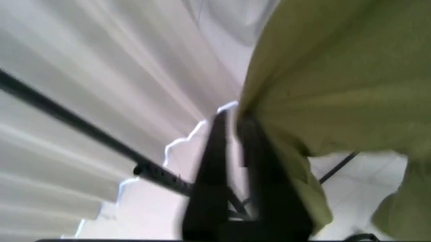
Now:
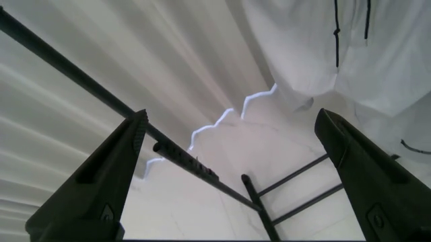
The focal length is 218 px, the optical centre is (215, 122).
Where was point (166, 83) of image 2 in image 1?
[134, 99]
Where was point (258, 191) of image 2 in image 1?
[240, 200]
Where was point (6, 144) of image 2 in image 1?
out of view
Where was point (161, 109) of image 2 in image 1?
[131, 127]
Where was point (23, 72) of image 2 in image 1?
out of view
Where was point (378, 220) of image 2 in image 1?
on the gripper
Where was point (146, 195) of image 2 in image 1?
[121, 222]
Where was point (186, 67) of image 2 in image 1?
[155, 81]
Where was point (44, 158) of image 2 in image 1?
out of view
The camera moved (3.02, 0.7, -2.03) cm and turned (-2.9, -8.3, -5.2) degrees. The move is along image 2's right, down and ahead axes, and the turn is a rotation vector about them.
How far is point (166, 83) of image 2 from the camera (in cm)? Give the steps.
Match in image 1: (134, 99)
Lens distortion: small
Without the rotation = (134, 99) rotated by (2.9, 8.3, 5.2) degrees = (171, 83)
Disparity in x = 171 − 166 = 5 px, too small to triangulate
Depth ≈ 114.5 cm
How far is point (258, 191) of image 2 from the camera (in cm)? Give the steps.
Match in image 1: (240, 200)
Lens distortion: small
Without the rotation = (240, 200) rotated by (2.9, 8.3, 5.2) degrees = (265, 193)
Disparity in x = 265 − 258 = 7 px, too small to triangulate
Depth ≈ 108.9 cm
